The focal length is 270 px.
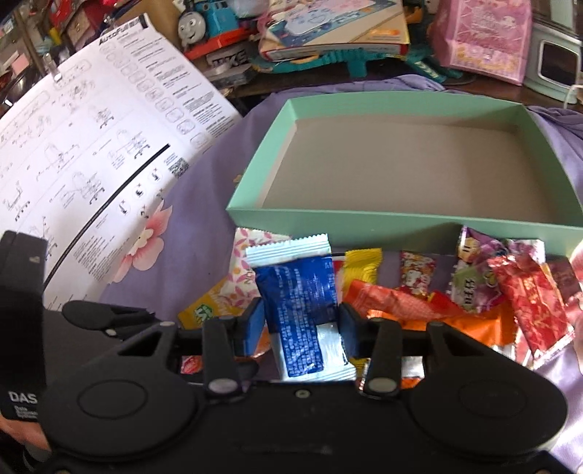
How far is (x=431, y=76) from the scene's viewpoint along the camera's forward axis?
0.419m

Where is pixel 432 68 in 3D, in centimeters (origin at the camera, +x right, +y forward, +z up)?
(27.4, 43.3, 36.2)

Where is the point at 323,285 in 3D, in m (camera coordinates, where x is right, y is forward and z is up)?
(0.012, 0.148, -0.025)

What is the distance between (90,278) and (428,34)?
90.7cm

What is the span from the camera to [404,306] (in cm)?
18.8

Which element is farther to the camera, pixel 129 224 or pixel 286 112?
pixel 129 224

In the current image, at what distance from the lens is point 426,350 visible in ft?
0.264

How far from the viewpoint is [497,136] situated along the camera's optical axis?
31.5cm

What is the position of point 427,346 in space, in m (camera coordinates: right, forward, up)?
(0.043, 0.081, -0.036)

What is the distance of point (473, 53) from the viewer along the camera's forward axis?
36.3cm

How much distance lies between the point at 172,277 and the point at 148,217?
0.764ft

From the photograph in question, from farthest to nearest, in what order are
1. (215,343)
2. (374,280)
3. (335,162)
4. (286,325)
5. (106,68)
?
1. (106,68)
2. (335,162)
3. (374,280)
4. (286,325)
5. (215,343)

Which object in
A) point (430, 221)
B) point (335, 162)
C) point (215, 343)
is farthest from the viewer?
point (335, 162)

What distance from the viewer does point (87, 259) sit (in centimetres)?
40.1

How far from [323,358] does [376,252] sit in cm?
13.7

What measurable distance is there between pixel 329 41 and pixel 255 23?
30.6 cm

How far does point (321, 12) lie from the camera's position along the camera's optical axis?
43.1 centimetres

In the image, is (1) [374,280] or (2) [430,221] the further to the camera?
(1) [374,280]

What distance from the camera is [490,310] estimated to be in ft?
0.523

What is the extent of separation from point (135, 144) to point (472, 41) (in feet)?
2.392

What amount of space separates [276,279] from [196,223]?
9.90 inches

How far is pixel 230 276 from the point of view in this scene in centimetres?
26.7

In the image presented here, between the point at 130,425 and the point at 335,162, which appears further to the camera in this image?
the point at 335,162
